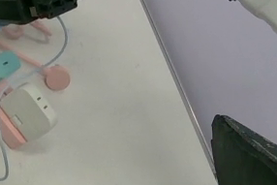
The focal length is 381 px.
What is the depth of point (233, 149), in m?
0.120
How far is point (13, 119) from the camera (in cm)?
46.8
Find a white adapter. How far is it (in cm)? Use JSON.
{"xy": [29, 110], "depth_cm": 45.0}
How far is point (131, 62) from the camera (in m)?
0.784
